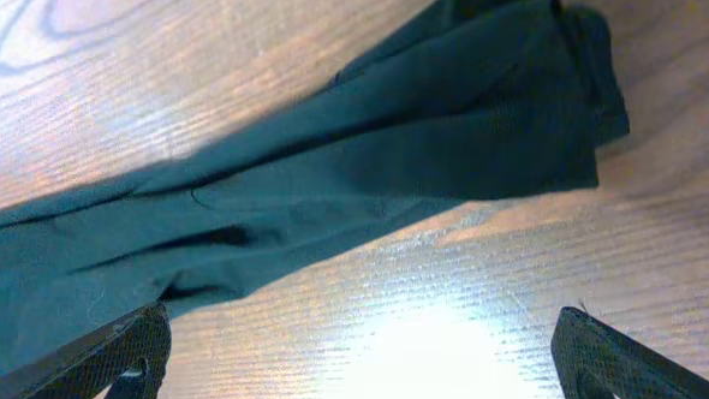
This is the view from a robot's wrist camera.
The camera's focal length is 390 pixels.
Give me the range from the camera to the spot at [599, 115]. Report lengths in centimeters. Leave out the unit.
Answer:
15.8
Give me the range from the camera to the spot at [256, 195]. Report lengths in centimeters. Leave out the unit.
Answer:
22.0
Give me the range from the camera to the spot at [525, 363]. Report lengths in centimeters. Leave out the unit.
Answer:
17.3
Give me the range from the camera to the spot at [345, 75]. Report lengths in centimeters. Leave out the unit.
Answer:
20.9
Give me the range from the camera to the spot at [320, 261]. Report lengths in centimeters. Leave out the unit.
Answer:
21.8
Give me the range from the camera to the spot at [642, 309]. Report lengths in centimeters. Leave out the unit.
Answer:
15.4
